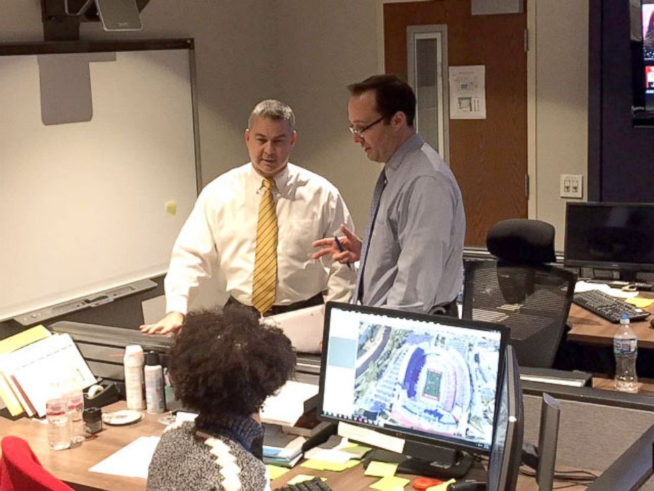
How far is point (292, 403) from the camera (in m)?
2.674
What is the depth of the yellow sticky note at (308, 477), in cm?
237.7
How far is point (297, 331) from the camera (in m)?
2.963
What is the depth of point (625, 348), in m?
3.734
